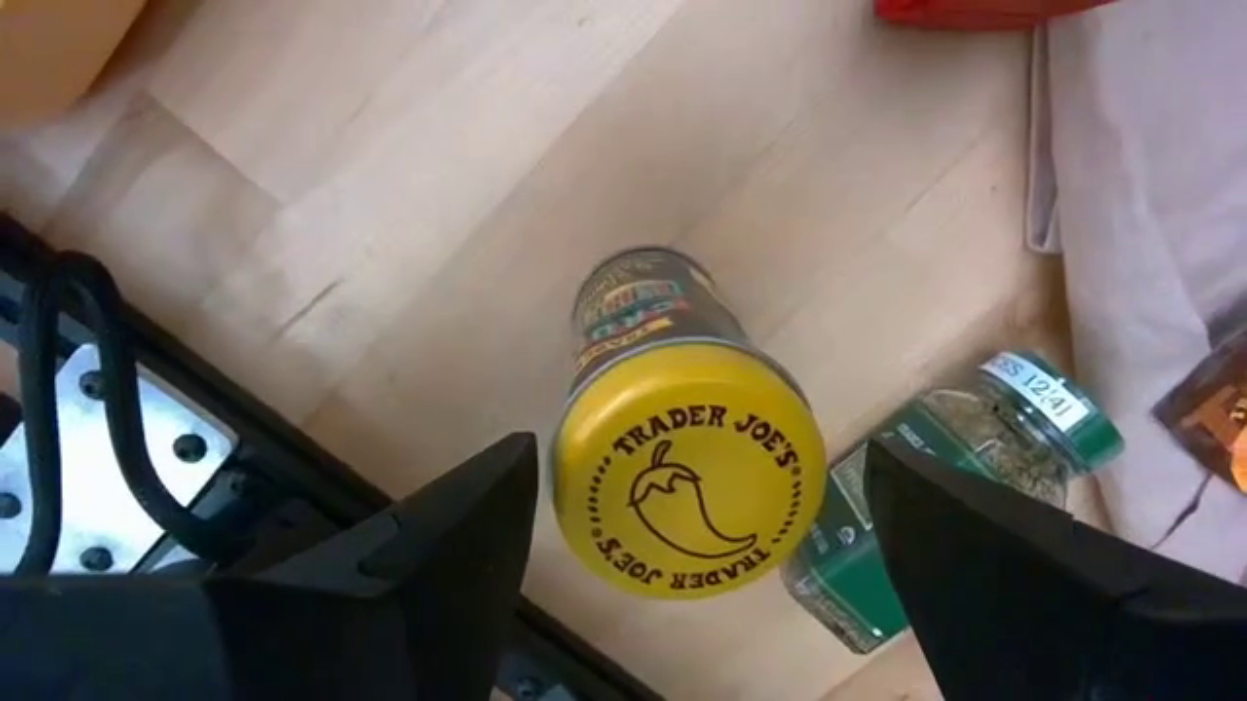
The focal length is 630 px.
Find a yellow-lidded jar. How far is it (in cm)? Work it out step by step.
Location: (686, 456)
Opposite edges: (567, 407), (822, 451)
Size in pixels = sqrt((822 - 567)^2 + (451 - 407)^2) = 259 px
Real size: about 4.6 cm
Distance = focal length * real size / size in pixels = 630 * 4.6 / 259 = 11.2 cm
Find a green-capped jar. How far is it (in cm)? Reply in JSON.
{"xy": [1016, 427], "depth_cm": 18.7}
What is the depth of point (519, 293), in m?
0.20
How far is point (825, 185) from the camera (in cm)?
19.8
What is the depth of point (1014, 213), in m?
0.20
